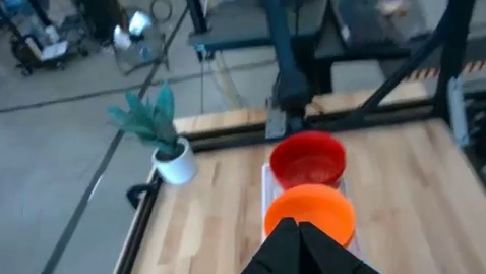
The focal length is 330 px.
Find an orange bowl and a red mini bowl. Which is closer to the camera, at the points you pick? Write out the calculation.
Orange bowl: at (314, 204), depth ≈ 47.5 cm
Red mini bowl: at (307, 157), depth ≈ 56.7 cm
Comparison: 47.5 < 56.7
Answer: orange bowl
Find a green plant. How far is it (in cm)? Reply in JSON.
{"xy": [147, 119], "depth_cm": 73.7}
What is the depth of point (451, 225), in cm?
60.9
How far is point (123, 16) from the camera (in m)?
3.940
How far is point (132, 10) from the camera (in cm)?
407.5
